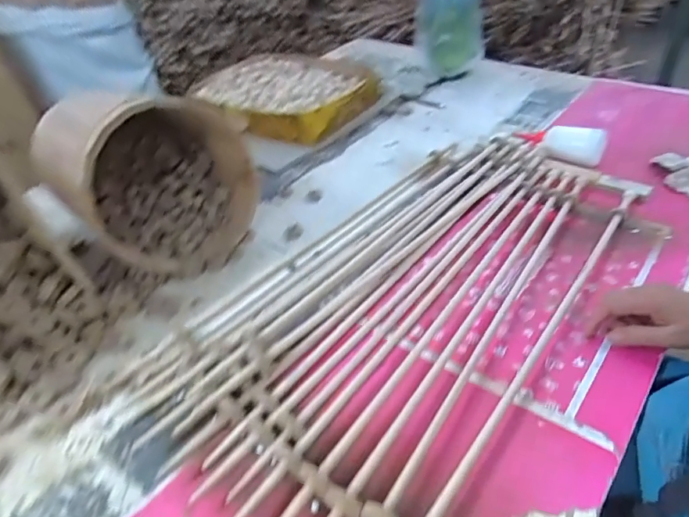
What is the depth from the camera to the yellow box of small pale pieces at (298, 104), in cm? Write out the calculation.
Edges: (196, 86), (368, 109)
Physical size across the line of sight ≈ 39.8 cm
Size in the image = √((368 - 196)² + (109 - 86)²) = 174 px
Focal length ≈ 460 px
Depth = focal length × physical size / size in the image = 460 × 39.8 / 174 = 105.2 cm
